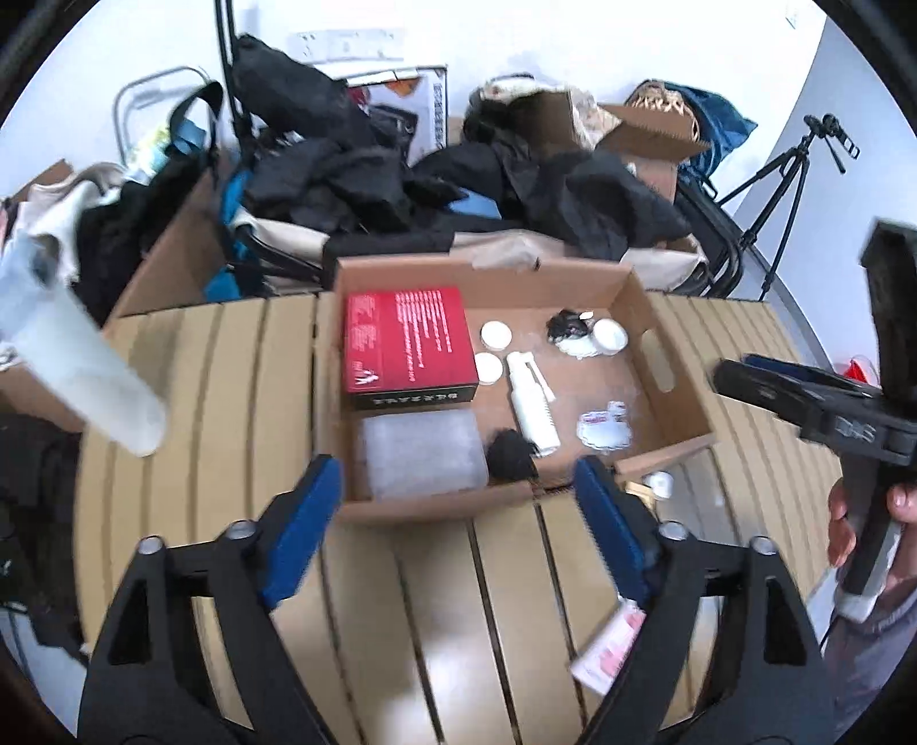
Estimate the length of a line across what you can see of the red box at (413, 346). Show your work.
Physical span ≈ 10.6 cm
Edge pixels: (343, 352), (471, 342)
Span in pixels = sqrt((471 - 343)^2 + (352 - 342)^2) = 128 px
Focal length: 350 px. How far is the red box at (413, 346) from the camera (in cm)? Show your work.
Distance = focal length * physical span / span in pixels = 350 * 10.6 / 128 = 29.0 cm
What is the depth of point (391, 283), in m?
0.309
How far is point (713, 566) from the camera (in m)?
0.055
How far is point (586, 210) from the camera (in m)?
0.397
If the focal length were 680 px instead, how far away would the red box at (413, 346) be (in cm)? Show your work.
Distance = focal length * physical span / span in pixels = 680 * 10.6 / 128 = 56.3 cm
